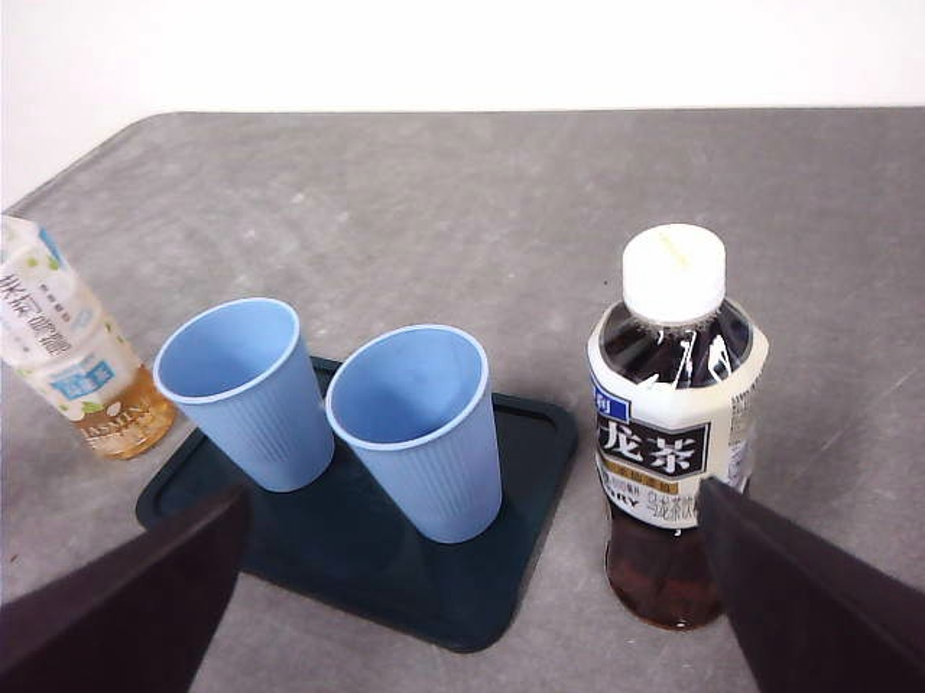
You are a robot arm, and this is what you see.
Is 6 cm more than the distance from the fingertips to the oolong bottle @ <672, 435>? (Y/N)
N.

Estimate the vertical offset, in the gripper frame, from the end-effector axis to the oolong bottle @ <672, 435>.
Down by 3.6 cm.

